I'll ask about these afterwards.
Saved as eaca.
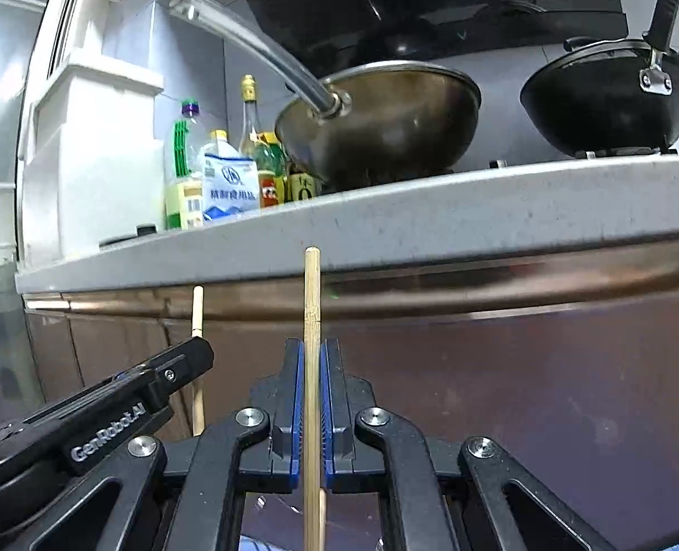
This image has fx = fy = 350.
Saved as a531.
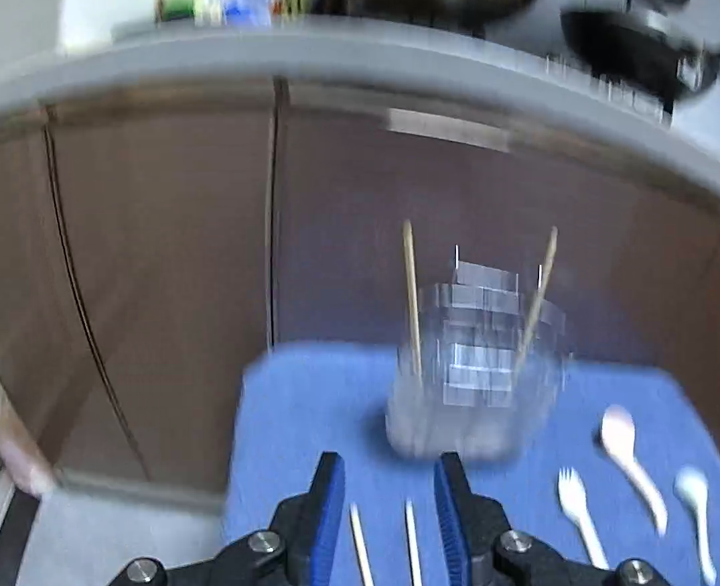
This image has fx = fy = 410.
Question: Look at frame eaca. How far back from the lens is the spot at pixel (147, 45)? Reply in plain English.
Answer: 23.6 inches from the camera.

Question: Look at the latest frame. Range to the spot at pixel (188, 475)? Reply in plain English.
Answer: It's about 24.5 inches away.

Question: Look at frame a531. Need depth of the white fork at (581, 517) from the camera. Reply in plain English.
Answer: I'd say 11.5 inches.

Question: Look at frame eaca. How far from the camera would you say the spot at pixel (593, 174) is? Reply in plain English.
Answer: 5.8 inches from the camera.

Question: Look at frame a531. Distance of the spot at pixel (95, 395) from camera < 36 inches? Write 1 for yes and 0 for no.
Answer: 1

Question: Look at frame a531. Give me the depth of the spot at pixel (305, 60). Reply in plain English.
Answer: Roughly 12.1 inches.

